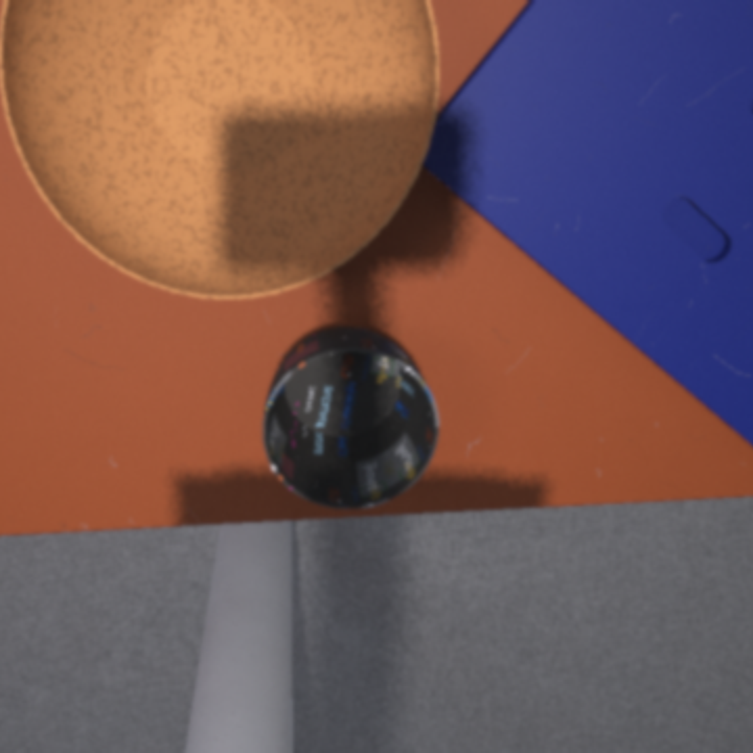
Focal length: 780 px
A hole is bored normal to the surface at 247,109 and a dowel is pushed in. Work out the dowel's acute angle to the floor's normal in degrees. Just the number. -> 0
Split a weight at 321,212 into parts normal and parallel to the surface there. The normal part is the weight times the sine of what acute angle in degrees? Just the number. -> 46
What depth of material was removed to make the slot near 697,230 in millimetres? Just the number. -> 5
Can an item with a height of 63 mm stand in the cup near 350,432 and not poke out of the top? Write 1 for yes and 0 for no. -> 0
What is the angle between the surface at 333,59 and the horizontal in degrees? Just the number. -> 31
